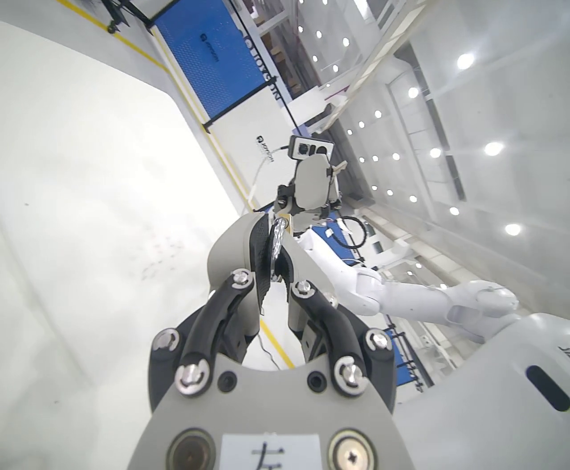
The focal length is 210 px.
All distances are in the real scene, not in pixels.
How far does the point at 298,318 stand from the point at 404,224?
273.95 inches

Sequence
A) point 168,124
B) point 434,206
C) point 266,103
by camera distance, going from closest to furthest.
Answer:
point 168,124, point 266,103, point 434,206

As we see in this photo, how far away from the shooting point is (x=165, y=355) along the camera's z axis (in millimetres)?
69

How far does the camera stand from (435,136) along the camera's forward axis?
4227mm

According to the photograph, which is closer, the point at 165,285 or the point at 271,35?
the point at 165,285

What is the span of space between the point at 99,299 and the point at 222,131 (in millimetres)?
3108

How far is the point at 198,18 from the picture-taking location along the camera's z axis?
239.5 centimetres

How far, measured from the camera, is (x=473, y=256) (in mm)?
4643

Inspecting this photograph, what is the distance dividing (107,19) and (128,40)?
227 millimetres

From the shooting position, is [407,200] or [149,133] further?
[407,200]

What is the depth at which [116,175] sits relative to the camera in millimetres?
289

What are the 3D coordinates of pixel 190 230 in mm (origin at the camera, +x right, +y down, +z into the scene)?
(-165, -8, 405)

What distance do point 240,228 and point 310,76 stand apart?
703.4 centimetres

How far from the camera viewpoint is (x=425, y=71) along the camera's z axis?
3.663 metres

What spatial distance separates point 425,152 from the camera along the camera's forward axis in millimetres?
4649

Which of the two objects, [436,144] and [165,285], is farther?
[436,144]

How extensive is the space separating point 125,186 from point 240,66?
3048 millimetres

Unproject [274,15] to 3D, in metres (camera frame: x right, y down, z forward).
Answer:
(-0.064, -5.414, 4.913)

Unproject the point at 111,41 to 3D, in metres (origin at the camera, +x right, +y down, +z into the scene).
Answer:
(-1.360, -1.584, 1.572)

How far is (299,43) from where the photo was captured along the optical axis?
5319mm

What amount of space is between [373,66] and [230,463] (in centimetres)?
597.0

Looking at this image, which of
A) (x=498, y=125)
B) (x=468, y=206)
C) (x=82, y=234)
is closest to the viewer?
(x=82, y=234)

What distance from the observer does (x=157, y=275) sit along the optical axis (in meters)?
0.287
